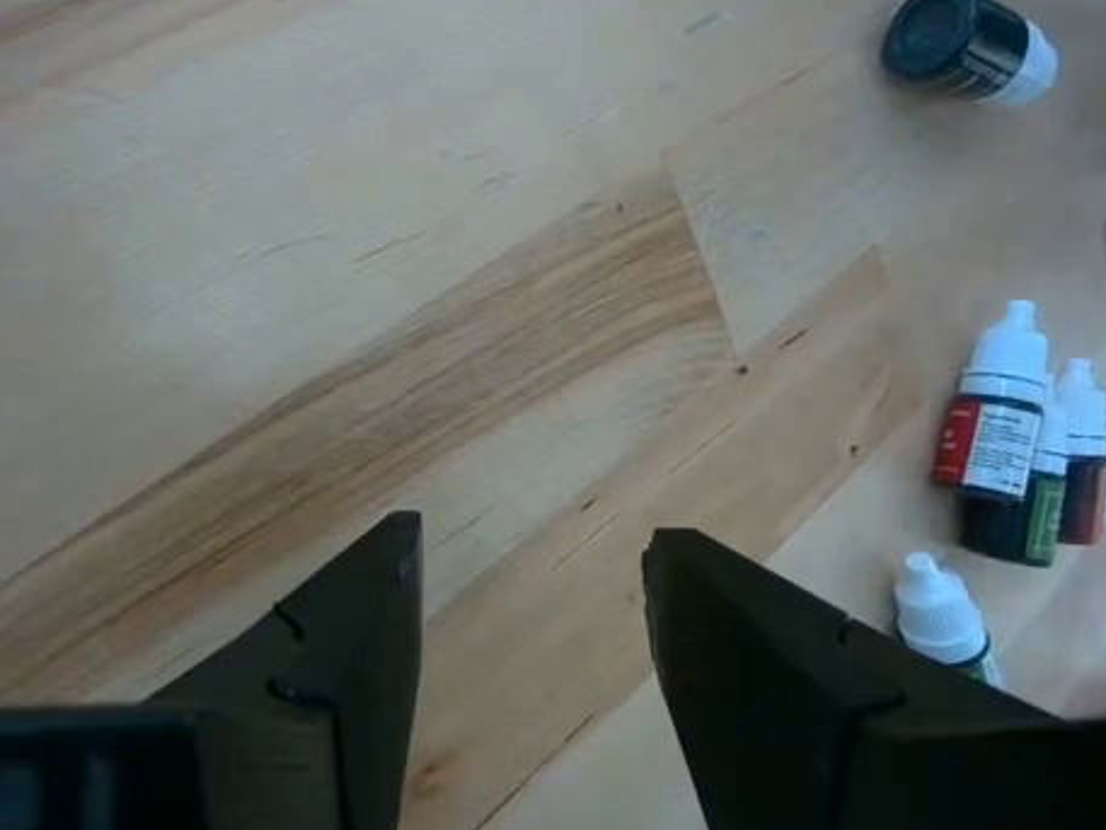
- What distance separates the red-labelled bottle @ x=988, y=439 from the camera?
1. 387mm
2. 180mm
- 2
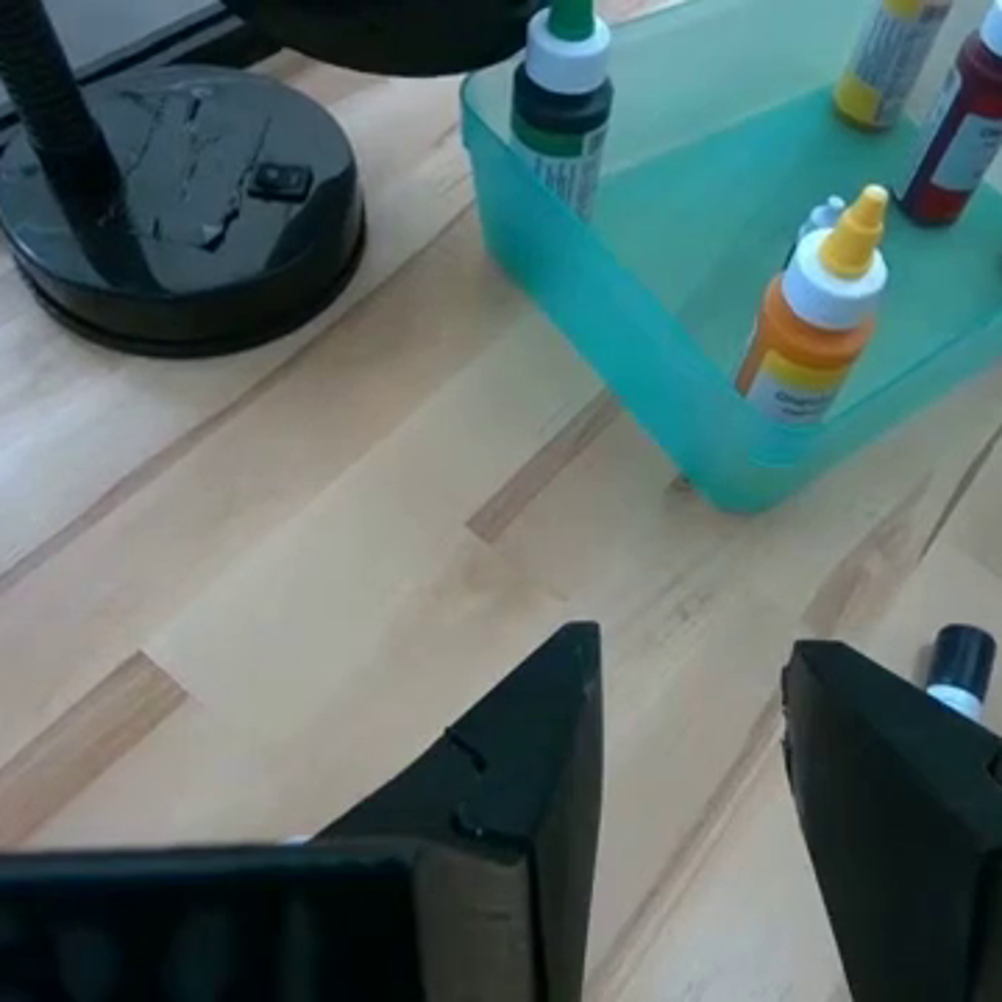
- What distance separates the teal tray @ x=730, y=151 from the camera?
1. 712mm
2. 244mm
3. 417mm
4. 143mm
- 3
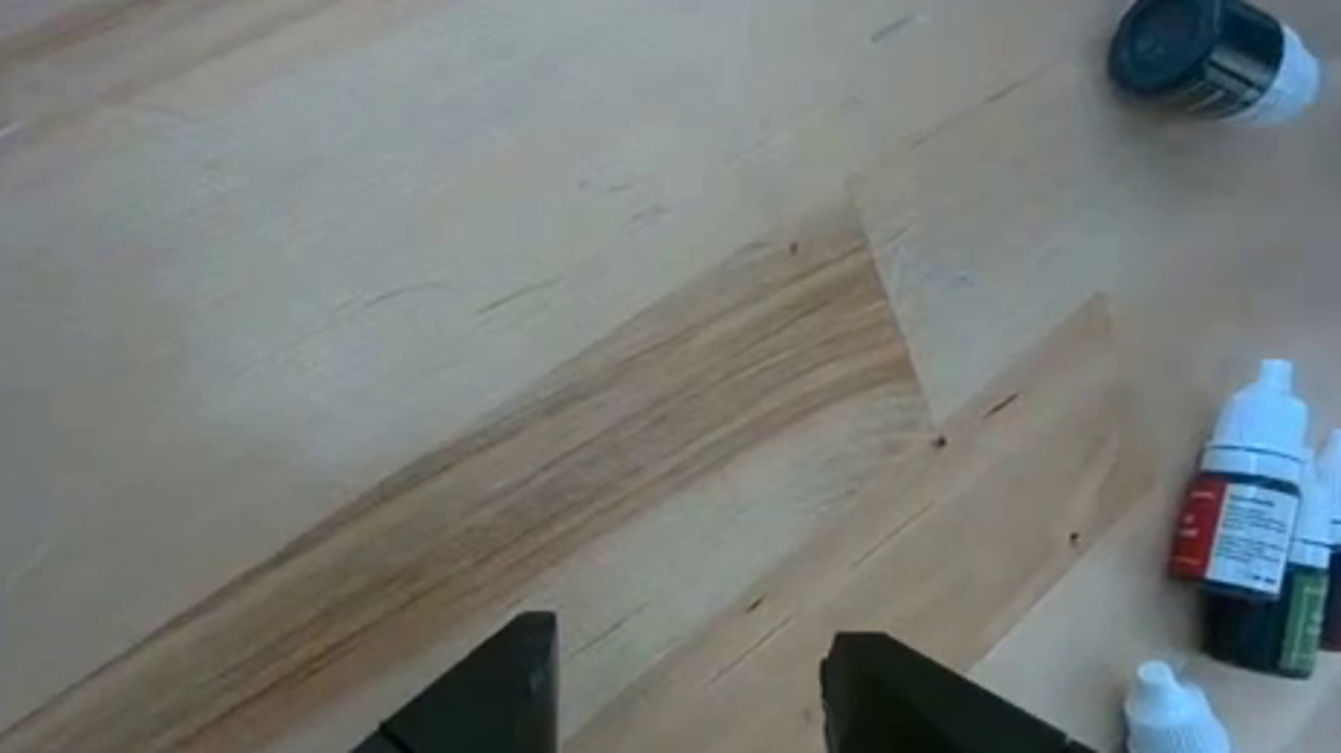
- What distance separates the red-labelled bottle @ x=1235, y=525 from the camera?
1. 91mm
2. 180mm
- 2
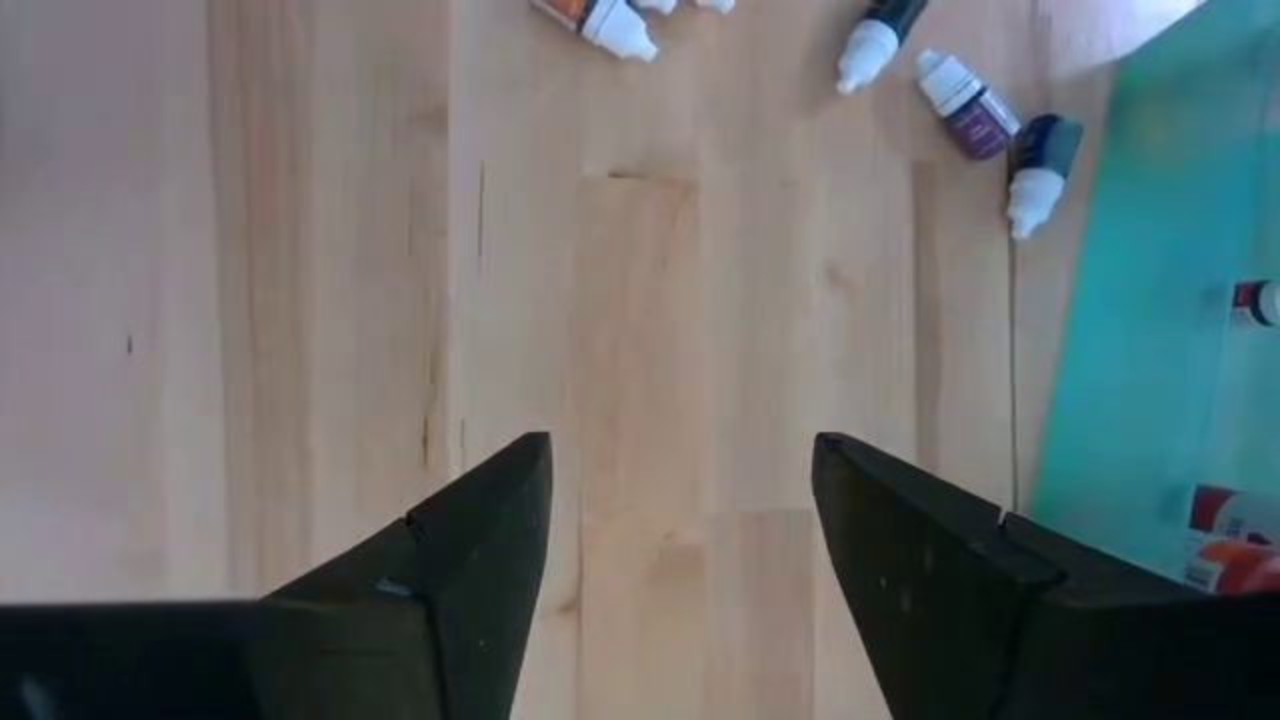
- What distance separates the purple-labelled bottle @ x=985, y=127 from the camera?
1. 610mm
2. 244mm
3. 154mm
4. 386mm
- 2
